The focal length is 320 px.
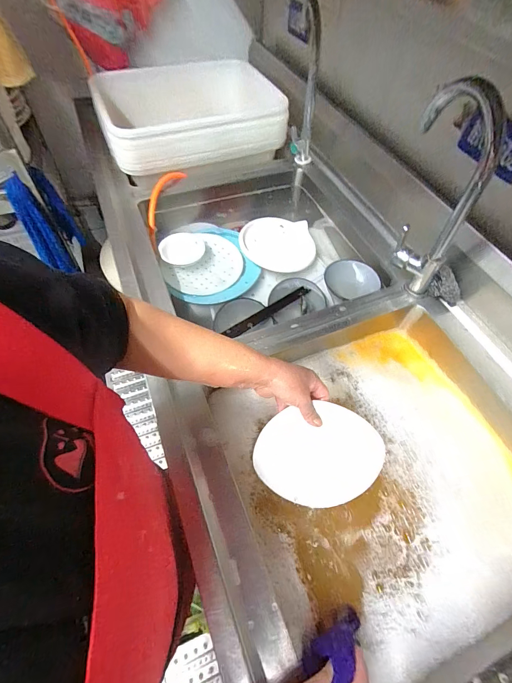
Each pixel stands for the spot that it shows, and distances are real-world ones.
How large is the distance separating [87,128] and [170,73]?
0.402 meters

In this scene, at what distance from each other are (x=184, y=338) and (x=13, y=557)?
0.850 ft

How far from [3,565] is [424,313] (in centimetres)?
76.2

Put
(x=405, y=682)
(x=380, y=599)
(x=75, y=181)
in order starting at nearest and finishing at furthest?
(x=405, y=682)
(x=380, y=599)
(x=75, y=181)

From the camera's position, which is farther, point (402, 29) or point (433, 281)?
point (402, 29)

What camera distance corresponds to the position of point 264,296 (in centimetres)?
77.6

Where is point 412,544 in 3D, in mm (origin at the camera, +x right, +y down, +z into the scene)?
(257, 334, 524)

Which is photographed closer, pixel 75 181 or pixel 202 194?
pixel 202 194

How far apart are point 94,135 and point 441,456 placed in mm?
1502

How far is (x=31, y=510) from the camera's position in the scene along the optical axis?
190 millimetres

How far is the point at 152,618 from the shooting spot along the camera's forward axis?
25.9 centimetres

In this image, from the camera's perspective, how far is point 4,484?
0.600 feet

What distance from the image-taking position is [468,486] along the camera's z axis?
0.573 metres

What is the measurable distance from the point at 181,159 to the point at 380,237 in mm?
601

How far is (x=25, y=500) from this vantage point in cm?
19.0

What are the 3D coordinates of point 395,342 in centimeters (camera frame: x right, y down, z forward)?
(33.1, 0.3, 75.4)

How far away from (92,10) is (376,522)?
1.543 m

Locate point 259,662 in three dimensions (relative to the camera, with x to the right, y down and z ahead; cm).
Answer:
(0.4, 39.0, 38.7)

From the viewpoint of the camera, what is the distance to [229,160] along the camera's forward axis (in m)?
0.962

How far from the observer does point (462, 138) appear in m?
0.612

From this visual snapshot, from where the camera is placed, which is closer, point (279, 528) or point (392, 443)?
point (279, 528)

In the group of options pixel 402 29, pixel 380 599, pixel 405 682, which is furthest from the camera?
pixel 402 29

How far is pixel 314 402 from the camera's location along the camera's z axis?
47.5cm
